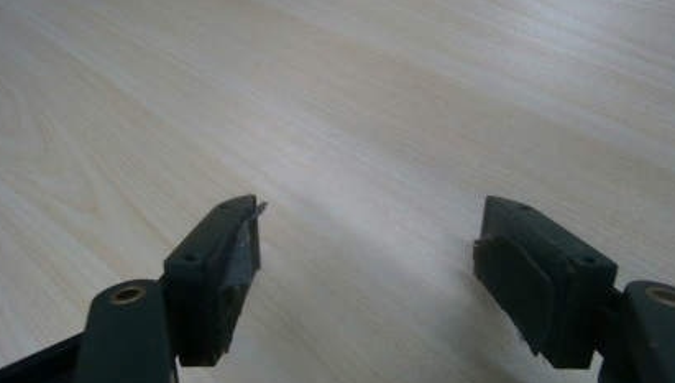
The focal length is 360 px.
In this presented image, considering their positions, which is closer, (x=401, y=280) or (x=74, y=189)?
(x=401, y=280)

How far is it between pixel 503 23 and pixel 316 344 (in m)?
0.153

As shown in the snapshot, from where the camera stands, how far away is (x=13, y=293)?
139 millimetres

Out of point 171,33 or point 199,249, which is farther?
point 171,33

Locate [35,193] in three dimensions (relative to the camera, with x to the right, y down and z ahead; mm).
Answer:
(-136, 1, 159)

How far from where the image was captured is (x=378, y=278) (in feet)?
0.396

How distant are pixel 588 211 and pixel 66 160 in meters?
0.216

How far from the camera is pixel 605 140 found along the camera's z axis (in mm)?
128

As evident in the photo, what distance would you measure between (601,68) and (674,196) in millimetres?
56

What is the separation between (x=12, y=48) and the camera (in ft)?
0.678

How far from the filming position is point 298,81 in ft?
0.532

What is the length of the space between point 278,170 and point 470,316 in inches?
3.44

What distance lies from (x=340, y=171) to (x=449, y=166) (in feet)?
0.134

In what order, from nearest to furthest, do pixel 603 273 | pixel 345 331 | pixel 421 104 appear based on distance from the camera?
pixel 603 273, pixel 345 331, pixel 421 104

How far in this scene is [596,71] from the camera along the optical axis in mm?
140

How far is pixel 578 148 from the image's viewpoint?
129 mm

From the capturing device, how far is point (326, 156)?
5.65 inches

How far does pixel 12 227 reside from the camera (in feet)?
0.501

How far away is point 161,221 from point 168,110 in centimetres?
5.6

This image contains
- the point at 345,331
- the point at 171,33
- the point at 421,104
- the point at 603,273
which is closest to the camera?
the point at 603,273

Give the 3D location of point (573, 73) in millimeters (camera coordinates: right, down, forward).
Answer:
(94, -47, 142)

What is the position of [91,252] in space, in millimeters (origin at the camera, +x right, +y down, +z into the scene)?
(-99, 24, 142)

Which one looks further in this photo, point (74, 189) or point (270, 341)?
point (74, 189)
